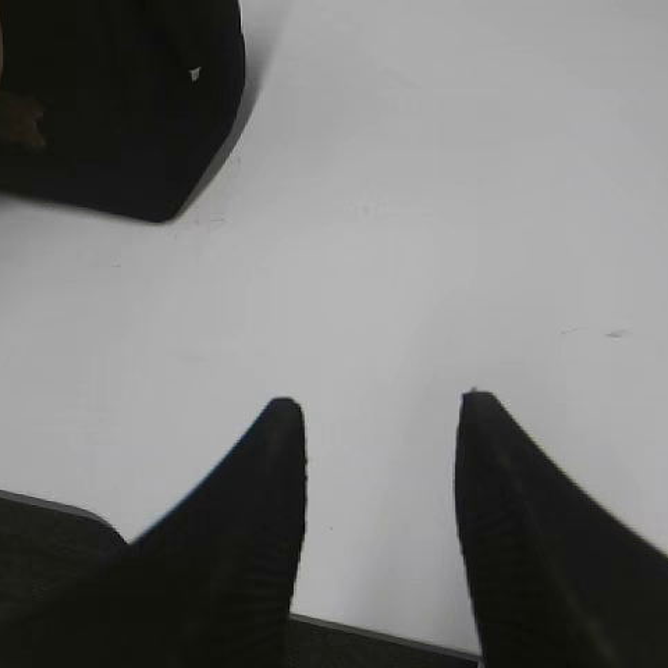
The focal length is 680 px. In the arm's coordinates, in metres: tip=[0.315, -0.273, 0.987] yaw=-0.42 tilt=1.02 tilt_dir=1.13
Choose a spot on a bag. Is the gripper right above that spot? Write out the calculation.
Bag: at (124, 112)
Where the gripper would land: (364, 638)
Gap right in the picture ≈ -0.127 m
Gap up in the picture ≈ 0.245 m
Picture right, in the arm's axes = (cos(yaw), sin(yaw)) = (cos(-0.42), sin(-0.42)) = (0.913, -0.408)
Picture up, in the arm's axes = (-sin(yaw), cos(yaw)) = (0.408, 0.913)
Move = gap right · picture right + gap up · picture up = -0.127 · (0.913, -0.408) + 0.245 · (0.408, 0.913) = (-0.016, 0.276) m
Target = tip + move = (0.315, -0.273) + (-0.016, 0.276) = (0.299, 0.003) m
Length of the move = √((-0.016)² + 0.276²) = 0.276 m
Lined up (within 0.02 m)? 0.276 ≥ 0.02, so no
